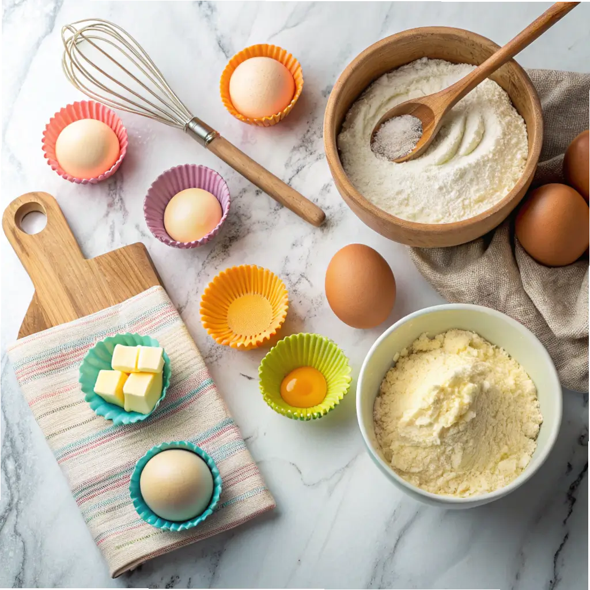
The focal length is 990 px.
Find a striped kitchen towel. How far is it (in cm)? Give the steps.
Pixel: (124, 445)
Endpoints: (65, 324), (206, 537)
Size in the image = sqrt((206 - 65)^2 + (537 - 324)^2) = 255 px
Actual size: about 18.4 cm
Distance = focal length * actual size / size in the image = 990 * 18.4 / 255 = 71.4 cm
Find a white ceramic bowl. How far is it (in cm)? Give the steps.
Pixel: (491, 333)
Endpoints: (358, 381), (560, 388)
Size in the image = sqrt((560 - 358)^2 + (388 - 381)^2) = 202 px
Actual size: about 13.5 cm
Distance = focal length * actual size / size in the image = 990 * 13.5 / 202 = 66.2 cm
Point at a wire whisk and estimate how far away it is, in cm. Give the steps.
Pixel: (155, 99)
Endpoints: (61, 29), (321, 222)
Size in the image = sqrt((321 - 61)^2 + (222 - 29)^2) = 324 px
Actual size: about 25.5 cm
Distance = focal length * actual size / size in the image = 990 * 25.5 / 324 = 77.9 cm
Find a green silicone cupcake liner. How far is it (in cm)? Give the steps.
Pixel: (146, 508)
Endpoints: (136, 511), (214, 462)
Size in the image = sqrt((214 - 136)^2 + (511 - 462)^2) = 92 px
Actual size: about 6.4 cm
Distance = focal length * actual size / size in the image = 990 * 6.4 / 92 = 68.9 cm
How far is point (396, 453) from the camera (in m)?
0.655
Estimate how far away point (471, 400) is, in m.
0.634
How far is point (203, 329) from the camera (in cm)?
74.2
